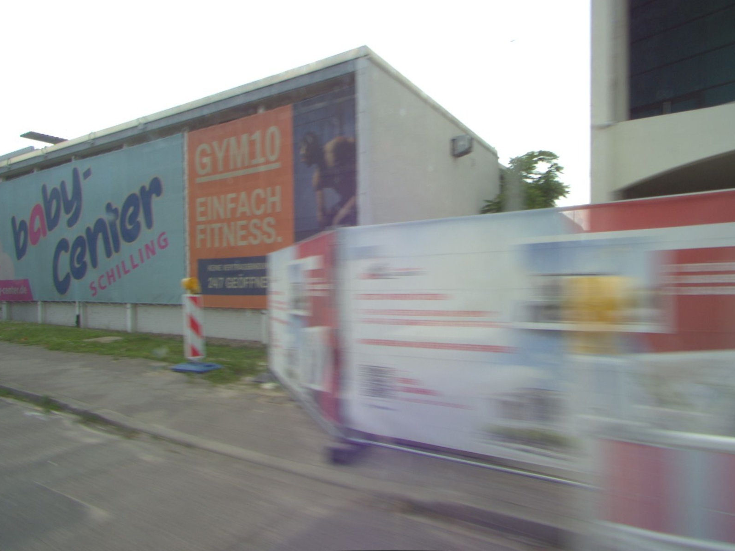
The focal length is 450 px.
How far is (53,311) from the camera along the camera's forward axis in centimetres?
2260

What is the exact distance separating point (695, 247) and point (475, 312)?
1.42m

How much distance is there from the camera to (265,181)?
14.5 metres

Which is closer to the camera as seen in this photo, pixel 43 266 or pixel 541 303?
pixel 541 303

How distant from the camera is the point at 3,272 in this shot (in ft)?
81.0

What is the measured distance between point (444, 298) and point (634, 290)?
1.29 m

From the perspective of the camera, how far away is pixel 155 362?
8.38m

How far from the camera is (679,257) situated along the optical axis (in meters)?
2.63

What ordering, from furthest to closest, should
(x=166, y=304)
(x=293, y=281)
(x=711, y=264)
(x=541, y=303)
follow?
(x=166, y=304) → (x=293, y=281) → (x=541, y=303) → (x=711, y=264)

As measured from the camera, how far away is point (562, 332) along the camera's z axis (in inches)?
117

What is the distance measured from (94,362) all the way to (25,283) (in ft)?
62.5

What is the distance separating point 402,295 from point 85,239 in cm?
2073

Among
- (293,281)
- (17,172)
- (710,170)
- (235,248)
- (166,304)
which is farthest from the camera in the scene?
(17,172)

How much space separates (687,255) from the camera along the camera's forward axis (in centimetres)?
258

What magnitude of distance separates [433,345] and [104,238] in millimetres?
19624

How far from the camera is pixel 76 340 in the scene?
36.4 feet

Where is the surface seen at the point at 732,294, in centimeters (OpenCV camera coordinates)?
(208, 10, 248)

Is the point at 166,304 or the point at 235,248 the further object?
the point at 166,304

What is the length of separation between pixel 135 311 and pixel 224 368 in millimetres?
13075

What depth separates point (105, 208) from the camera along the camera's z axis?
63.5ft

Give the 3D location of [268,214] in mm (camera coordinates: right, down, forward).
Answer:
(-3089, -1840, 14374)

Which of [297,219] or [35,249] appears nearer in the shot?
[297,219]

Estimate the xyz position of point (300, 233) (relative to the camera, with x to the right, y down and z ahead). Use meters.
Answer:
(-2.00, -1.23, 13.76)
